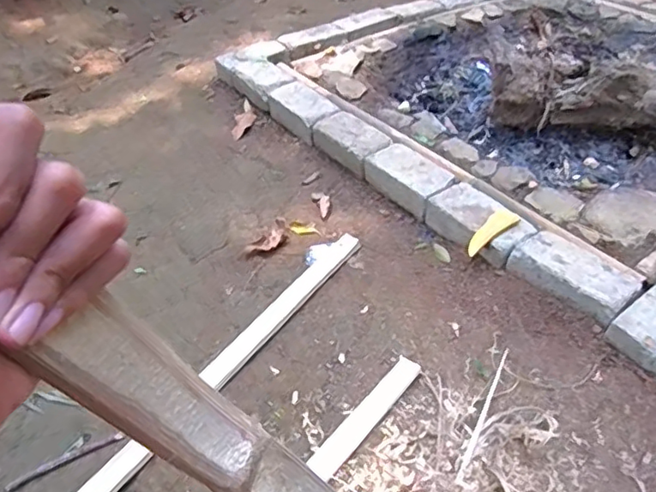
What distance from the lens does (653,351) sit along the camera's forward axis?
0.855 metres

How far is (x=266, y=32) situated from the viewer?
6.991ft

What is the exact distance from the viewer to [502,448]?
791 mm

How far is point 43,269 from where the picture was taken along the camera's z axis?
19.2 cm

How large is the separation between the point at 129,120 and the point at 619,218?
4.331ft

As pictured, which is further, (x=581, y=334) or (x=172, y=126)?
(x=172, y=126)

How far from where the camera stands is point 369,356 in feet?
3.180

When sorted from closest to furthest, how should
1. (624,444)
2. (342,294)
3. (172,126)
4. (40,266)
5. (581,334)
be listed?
(40,266) → (624,444) → (581,334) → (342,294) → (172,126)

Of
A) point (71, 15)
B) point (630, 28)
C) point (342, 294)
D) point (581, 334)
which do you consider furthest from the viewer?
point (71, 15)

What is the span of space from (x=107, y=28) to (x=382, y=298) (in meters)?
1.852

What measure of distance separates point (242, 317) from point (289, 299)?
0.092 m

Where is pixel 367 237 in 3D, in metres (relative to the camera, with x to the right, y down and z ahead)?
(0.083, -0.019, 1.213)

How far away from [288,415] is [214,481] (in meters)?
0.623

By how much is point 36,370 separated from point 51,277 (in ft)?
0.120

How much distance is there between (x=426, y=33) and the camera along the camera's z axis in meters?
1.915

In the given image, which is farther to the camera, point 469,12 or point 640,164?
point 469,12

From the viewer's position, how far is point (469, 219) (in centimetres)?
111.7

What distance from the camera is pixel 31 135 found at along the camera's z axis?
0.592ft

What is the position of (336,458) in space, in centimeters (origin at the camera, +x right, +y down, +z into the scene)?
(1.3, 30.1, 82.6)

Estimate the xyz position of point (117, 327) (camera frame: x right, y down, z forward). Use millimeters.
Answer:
(-82, 32, 233)

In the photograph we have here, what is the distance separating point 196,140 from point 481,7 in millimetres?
1151

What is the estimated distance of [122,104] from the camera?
1795 millimetres

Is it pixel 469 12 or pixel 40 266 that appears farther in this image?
pixel 469 12
